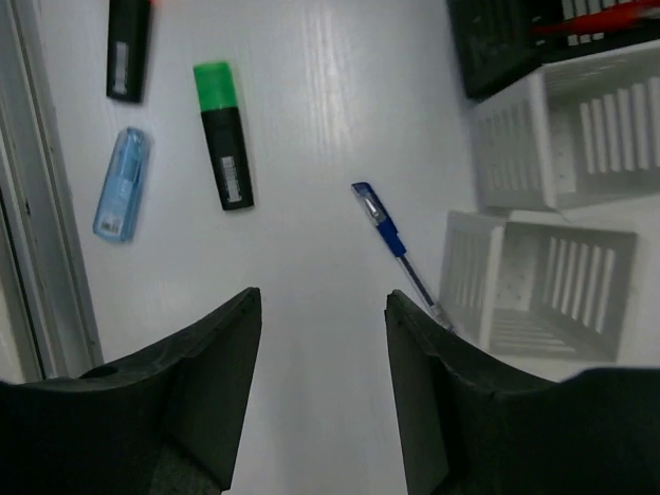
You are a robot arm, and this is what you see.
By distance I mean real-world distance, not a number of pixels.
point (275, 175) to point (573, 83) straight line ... 21 centimetres
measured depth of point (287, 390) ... 34 centimetres
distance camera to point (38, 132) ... 31 centimetres
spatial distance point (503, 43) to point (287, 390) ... 29 centimetres
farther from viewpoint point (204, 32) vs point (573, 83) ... point (204, 32)
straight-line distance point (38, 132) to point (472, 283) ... 33 centimetres
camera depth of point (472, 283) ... 25 centimetres
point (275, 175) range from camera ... 32 centimetres
